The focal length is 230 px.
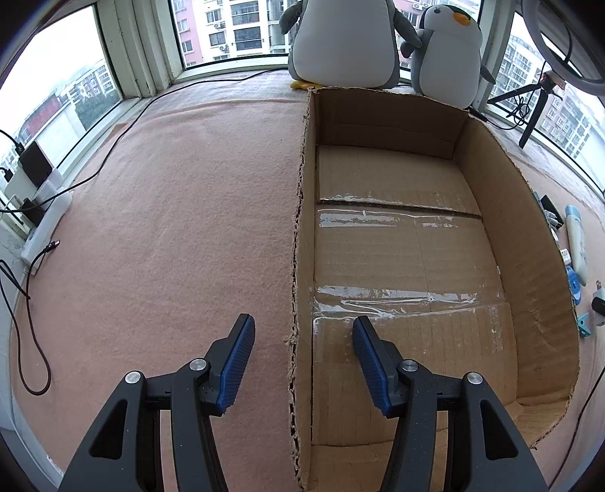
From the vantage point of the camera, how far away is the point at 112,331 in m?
0.128

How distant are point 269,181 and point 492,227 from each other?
20.1 centimetres

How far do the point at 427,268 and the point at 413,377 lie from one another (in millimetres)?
96

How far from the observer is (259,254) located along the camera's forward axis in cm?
15.7

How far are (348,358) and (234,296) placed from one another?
79 mm

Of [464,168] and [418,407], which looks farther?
[464,168]

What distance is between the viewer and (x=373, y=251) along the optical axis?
0.499 feet

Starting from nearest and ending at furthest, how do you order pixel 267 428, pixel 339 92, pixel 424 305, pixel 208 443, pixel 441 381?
pixel 208 443 → pixel 441 381 → pixel 267 428 → pixel 424 305 → pixel 339 92

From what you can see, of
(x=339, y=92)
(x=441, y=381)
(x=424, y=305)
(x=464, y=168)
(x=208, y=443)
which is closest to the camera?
(x=208, y=443)

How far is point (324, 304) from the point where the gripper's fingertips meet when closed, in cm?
1.6

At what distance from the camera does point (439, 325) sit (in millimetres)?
125

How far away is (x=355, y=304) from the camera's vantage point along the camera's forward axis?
0.444ft

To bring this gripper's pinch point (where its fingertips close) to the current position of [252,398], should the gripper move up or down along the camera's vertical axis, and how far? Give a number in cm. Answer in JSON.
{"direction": "down", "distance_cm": 4.6}

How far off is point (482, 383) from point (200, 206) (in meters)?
0.214

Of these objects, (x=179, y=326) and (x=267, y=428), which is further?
(x=179, y=326)

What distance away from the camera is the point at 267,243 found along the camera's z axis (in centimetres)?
16.1

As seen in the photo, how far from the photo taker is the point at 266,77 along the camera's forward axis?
336mm

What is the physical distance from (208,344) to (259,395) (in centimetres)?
4.4

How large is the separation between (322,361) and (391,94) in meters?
0.216

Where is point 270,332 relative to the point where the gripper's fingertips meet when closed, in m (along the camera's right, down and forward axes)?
(-0.020, 0.009, 0.002)

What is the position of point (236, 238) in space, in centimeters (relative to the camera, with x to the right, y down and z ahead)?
(-4.8, -1.4, 16.3)

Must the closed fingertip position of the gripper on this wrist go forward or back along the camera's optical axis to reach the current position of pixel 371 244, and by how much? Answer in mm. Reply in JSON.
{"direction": "forward", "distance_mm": 24}

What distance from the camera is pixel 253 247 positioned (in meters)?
0.160

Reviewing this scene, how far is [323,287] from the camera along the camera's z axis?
141 mm

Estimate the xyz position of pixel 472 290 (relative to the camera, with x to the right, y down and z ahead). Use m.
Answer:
(0.122, 0.023, 0.135)

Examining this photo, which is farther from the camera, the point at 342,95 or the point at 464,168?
the point at 464,168

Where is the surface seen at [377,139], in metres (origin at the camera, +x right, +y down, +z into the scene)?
(0.072, -0.115, 0.198)
